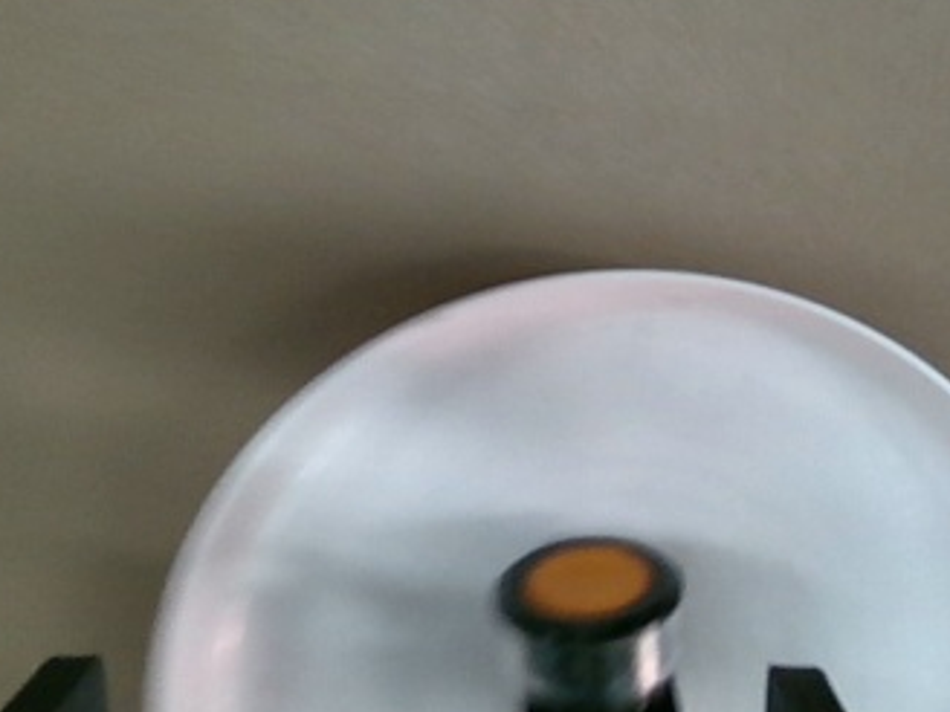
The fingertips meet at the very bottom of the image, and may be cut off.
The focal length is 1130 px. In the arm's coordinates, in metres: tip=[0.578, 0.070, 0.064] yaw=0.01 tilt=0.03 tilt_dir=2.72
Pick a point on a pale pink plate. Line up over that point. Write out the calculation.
Pale pink plate: pixel (861, 455)
Going straight down, the gripper lands at: (472, 548)
Error right in the picture ≈ 0.077 m
Error up in the picture ≈ 0.019 m
Picture right, in the arm's axes = (cos(yaw), sin(yaw)) = (cos(0.01), sin(0.01)) = (1.000, 0.010)
Picture up, in the arm's axes = (-sin(yaw), cos(yaw)) = (-0.010, 1.000)
Move = error right × picture right + error up × picture up = 0.077 × (1.000, 0.010) + 0.019 × (-0.010, 1.000) = (0.077, 0.020) m
Target = tip + move = (0.578, 0.070) + (0.077, 0.020) = (0.655, 0.090) m
Length of the move = √(0.077² + 0.020²) = 0.080 m
Lined up already (within 0.02 m)? 0.080 ≥ 0.02, so no
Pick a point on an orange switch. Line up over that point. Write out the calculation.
Orange switch: pixel (598, 701)
Going straight down, the gripper lands at: (472, 548)
Error right in the picture ≈ 0.024 m
Error up in the picture ≈ -0.016 m
Picture right, in the arm's axes = (cos(yaw), sin(yaw)) = (cos(0.01), sin(0.01)) = (1.000, 0.010)
Picture up, in the arm's axes = (-sin(yaw), cos(yaw)) = (-0.010, 1.000)
Move = error right × picture right + error up × picture up = 0.024 × (1.000, 0.010) + (-0.016) × (-0.010, 1.000) = (0.024, -0.016) m
Target = tip + move = (0.578, 0.070) + (0.024, -0.016) = (0.602, 0.054) m
Length of the move = √(0.024² + (-0.016)²) = 0.029 m
Lined up already (within 0.02 m)? 0.029 ≥ 0.02, so no
